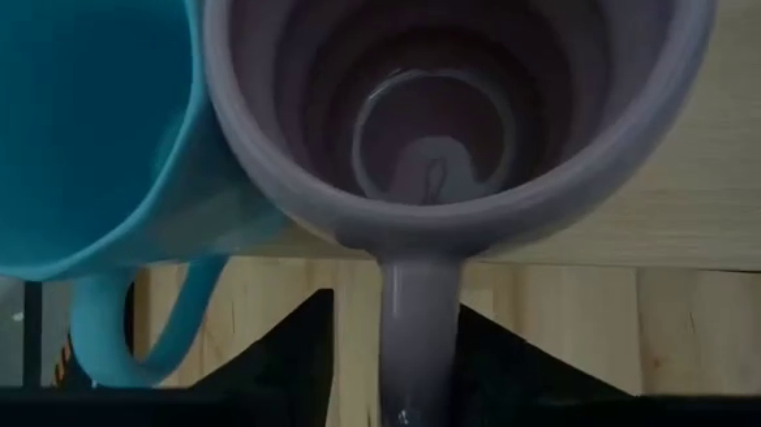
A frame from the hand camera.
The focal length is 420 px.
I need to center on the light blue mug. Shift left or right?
left

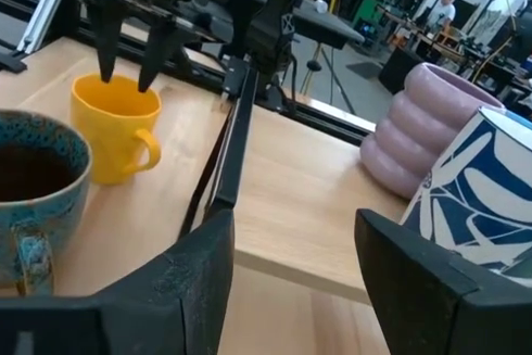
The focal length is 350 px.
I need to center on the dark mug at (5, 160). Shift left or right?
left

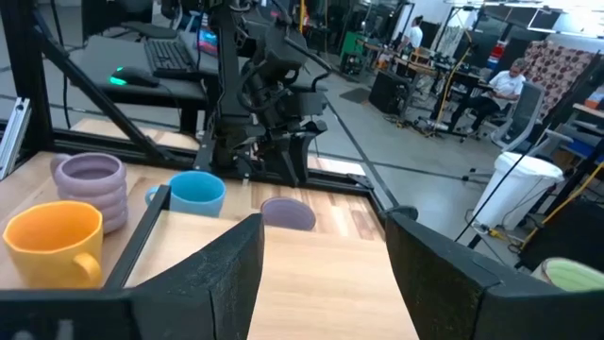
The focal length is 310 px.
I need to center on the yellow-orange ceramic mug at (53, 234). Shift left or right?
left

